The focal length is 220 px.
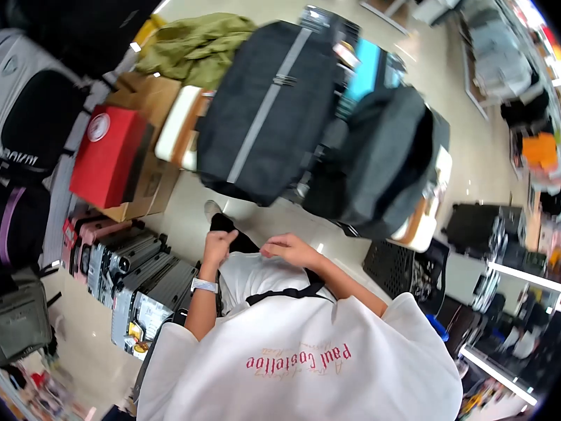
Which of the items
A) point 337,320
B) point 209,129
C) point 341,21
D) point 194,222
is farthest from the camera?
point 194,222

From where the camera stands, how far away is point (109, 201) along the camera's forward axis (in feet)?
1.73

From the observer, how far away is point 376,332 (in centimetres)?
23.5

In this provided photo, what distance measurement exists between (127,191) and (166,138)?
0.864 feet

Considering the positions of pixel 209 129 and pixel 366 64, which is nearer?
pixel 209 129

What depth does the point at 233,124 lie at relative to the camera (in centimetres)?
40.3

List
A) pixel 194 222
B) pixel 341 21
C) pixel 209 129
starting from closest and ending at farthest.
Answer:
pixel 209 129
pixel 341 21
pixel 194 222

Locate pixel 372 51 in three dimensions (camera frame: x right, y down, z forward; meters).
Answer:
(0.427, -0.709, 0.715)

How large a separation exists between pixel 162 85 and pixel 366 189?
0.86 metres

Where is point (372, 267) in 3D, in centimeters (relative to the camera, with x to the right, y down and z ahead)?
(59.9, 37.2, 127.9)

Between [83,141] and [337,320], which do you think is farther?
[83,141]

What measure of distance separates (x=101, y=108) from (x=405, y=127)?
930mm

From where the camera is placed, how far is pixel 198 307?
0.42 m

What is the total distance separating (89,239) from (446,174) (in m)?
1.59

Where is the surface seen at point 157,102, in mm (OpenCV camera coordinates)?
(-499, -439, 699)

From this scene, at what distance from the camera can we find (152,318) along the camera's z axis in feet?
2.22

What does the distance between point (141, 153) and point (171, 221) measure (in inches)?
25.70

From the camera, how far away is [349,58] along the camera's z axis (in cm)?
65.9

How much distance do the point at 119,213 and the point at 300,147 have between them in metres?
0.75

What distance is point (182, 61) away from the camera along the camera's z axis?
0.78m

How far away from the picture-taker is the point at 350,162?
0.47 meters

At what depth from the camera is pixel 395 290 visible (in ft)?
3.23
